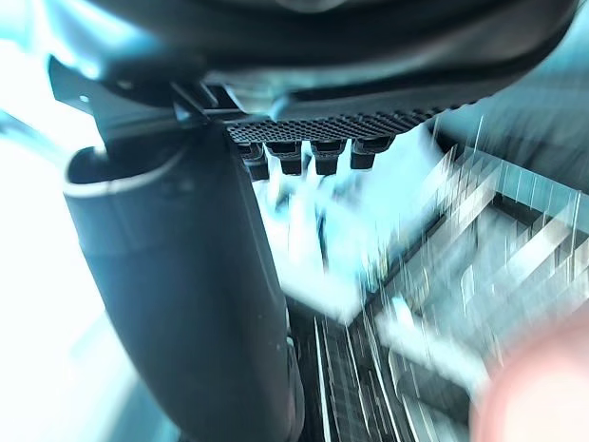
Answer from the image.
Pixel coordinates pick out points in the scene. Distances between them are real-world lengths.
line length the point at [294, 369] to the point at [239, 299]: 63 millimeters
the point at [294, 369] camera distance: 111 millimeters
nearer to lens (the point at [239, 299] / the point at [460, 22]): The point at [460, 22]
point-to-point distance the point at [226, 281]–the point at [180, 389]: 27 millimeters
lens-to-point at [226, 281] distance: 61 millimeters
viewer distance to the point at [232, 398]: 69 millimeters
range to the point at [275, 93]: 52 millimeters
